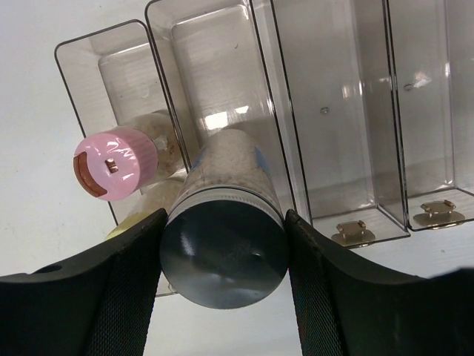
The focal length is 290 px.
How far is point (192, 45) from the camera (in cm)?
27.0
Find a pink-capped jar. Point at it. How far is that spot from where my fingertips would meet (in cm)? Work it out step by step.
Where the fingertips would meet: at (225, 213), depth ~ 14.9 cm
Pink-capped jar: at (124, 159), depth ~ 18.9 cm
Forward = object depth - fingertip depth = 18.9 - 14.9 = 4.0 cm
Right of the fingertips ~ -6.7 cm
Down from the fingertips ~ -3.1 cm
Distance = sqrt(forward**2 + right**2 + down**2) = sqrt(4.0**2 + (-6.7)**2 + (-3.1)**2) = 8.4 cm
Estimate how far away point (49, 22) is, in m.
0.271
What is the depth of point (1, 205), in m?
0.322
